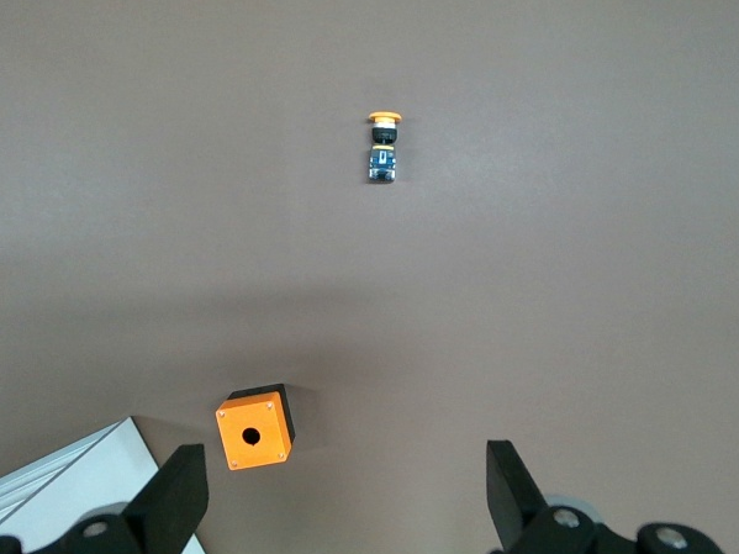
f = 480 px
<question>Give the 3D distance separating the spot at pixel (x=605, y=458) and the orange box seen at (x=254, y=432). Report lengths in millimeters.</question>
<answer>roughly 456 mm</answer>
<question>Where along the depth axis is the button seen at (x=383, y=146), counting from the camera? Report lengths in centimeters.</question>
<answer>I'd say 55 cm.</answer>
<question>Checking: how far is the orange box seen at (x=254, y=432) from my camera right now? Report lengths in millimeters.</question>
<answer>Approximately 578 mm.</answer>
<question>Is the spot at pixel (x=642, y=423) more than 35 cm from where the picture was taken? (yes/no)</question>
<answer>yes</answer>
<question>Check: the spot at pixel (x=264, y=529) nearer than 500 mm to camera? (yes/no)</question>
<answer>no</answer>
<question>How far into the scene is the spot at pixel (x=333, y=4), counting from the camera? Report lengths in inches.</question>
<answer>Estimated at 22 in.</answer>
